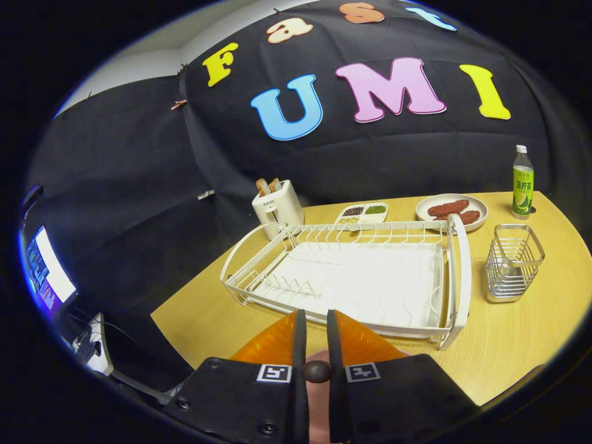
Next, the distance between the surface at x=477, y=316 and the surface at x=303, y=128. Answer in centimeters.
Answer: 81.3 centimetres
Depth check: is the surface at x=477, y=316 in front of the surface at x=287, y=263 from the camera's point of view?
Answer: yes
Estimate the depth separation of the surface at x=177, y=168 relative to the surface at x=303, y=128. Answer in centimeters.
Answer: 14.3 centimetres
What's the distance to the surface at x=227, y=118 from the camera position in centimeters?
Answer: 79.8 centimetres
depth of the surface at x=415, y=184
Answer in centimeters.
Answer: 62.8 centimetres
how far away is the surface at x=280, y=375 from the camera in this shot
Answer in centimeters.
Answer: 5.9 centimetres
